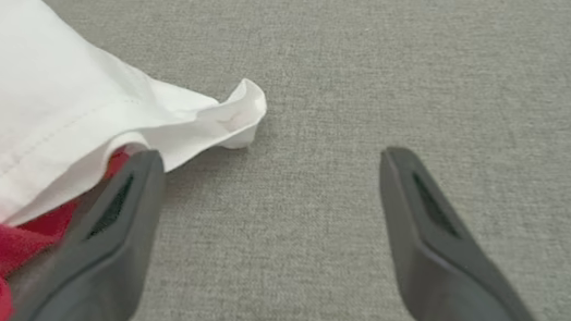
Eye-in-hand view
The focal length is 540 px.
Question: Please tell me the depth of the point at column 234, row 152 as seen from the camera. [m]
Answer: About 0.200 m

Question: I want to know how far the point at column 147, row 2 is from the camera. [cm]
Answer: About 30.4 cm

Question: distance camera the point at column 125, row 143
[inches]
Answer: About 6.2 in

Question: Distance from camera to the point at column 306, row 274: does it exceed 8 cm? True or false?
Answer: True

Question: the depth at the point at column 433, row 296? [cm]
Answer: About 8.2 cm

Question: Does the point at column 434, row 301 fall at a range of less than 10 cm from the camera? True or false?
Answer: True

